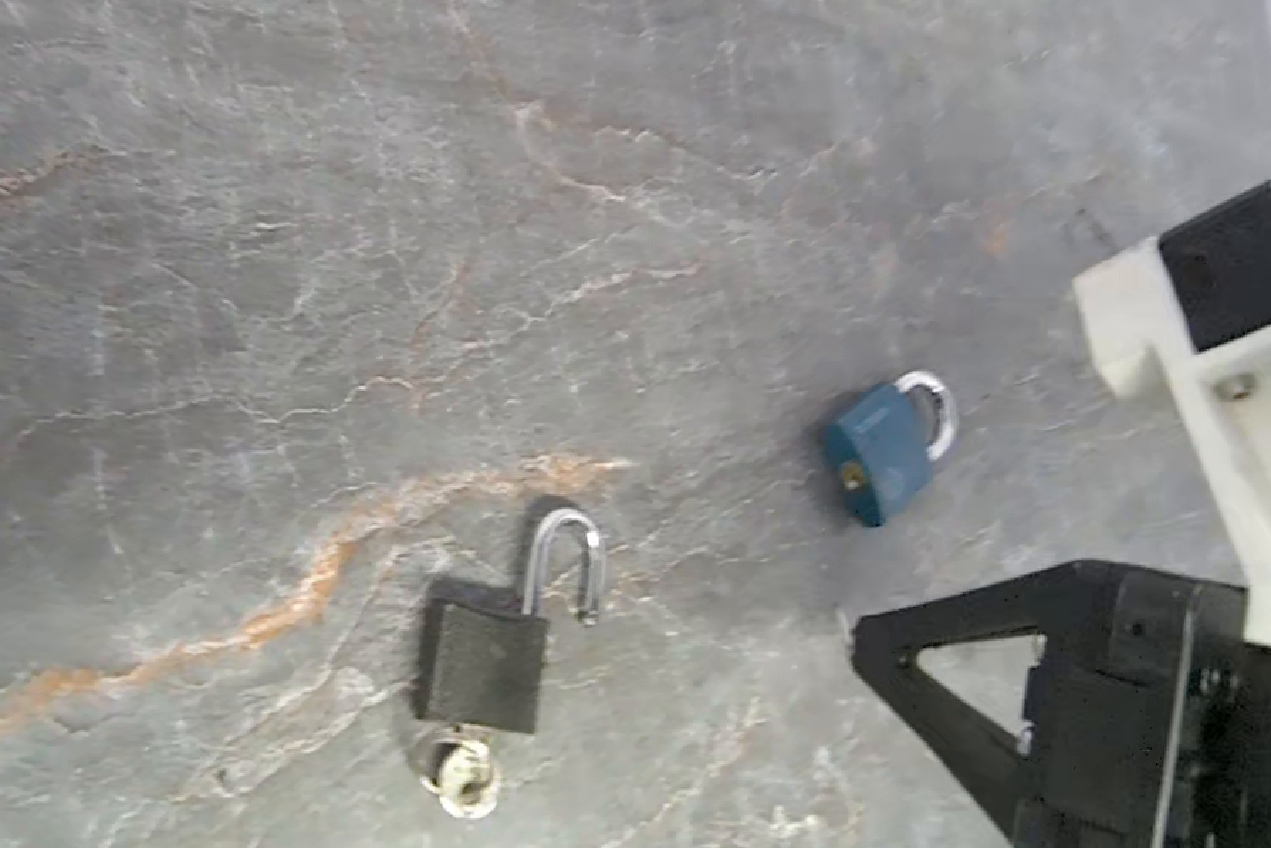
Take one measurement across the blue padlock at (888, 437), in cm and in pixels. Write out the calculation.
Real size ≈ 3.8 cm
Edge pixels: (858, 401), (928, 483)
Size in pixels = √((928 - 858)² + (483 - 401)²) = 108 px
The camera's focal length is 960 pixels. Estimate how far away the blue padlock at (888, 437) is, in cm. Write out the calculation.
Distance from the camera = focal length × real size / size in pixels = 960 × 3.8 / 108 = 33.8 cm
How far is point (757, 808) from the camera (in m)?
0.293
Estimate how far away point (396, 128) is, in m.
0.264
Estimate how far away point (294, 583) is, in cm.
23.2
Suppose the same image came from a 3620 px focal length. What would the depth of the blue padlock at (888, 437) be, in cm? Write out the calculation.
Distance from the camera = focal length × real size / size in pixels = 3620 × 3.8 / 108 = 127.4 cm
